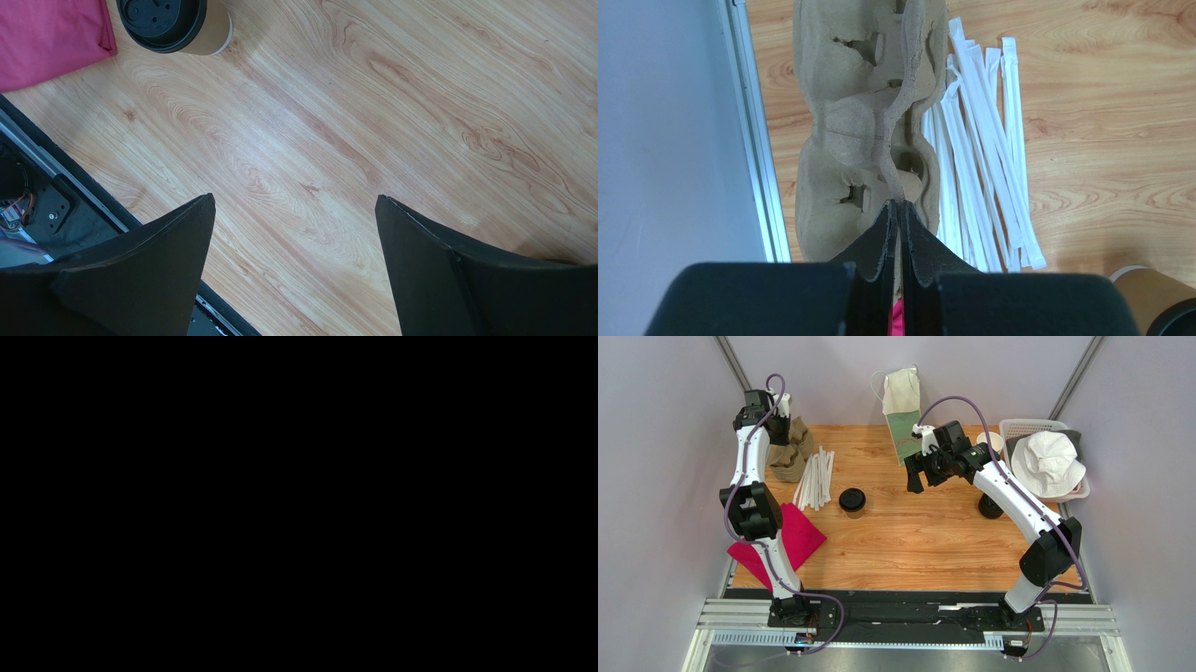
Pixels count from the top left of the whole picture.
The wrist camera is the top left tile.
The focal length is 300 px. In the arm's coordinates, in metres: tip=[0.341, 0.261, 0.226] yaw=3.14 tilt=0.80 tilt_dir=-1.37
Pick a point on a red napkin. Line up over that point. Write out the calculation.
Red napkin: at (49, 35)
Spot straight below the gripper: (332, 162)
Offset right in the picture ≈ -0.365 m
Offset up in the picture ≈ 0.164 m
Picture right, in the arm's axes = (cos(yaw), sin(yaw)) = (cos(3.14), sin(3.14)) = (-1.000, 0.002)
Picture up, in the arm's axes = (-sin(yaw), cos(yaw)) = (-0.002, -1.000)
Move = offset right · picture right + offset up · picture up = -0.365 · (-1.000, 0.002) + 0.164 · (-0.002, -1.000) = (0.365, -0.165) m
Goal = tip + move = (0.341, 0.261) + (0.365, -0.165) = (0.706, 0.096) m
Distance to move = √(0.365² + (-0.165)²) = 0.401 m
Lined up before moving (within 0.02 m)? 0.401 ≥ 0.02, so no
